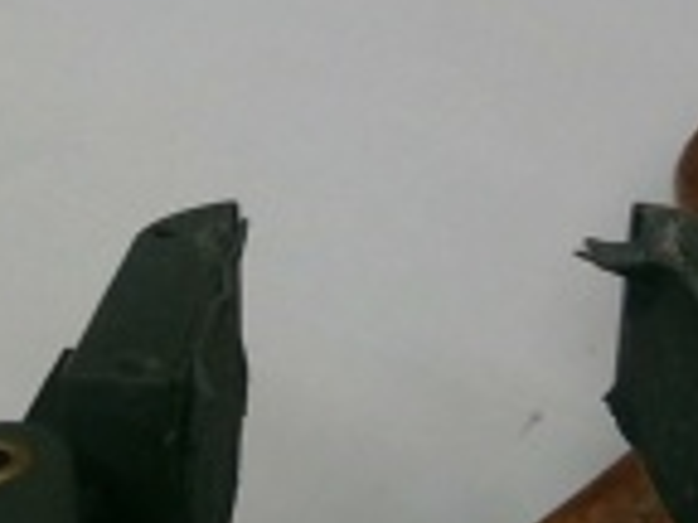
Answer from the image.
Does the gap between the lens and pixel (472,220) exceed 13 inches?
No.
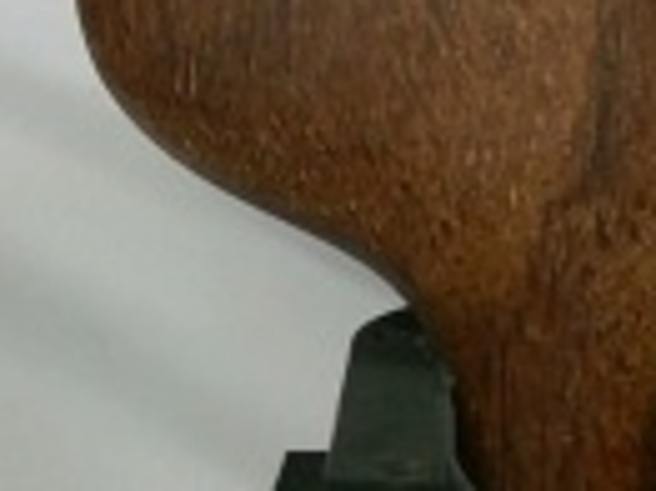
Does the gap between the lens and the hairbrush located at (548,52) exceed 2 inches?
Yes.
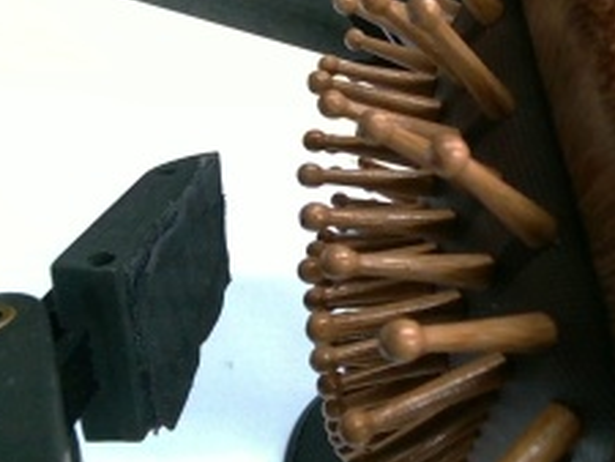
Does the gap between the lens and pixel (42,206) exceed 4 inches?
Yes.
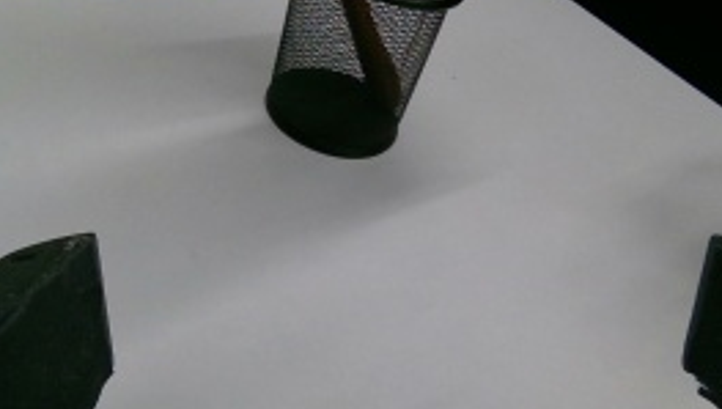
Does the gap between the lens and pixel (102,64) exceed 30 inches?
No.
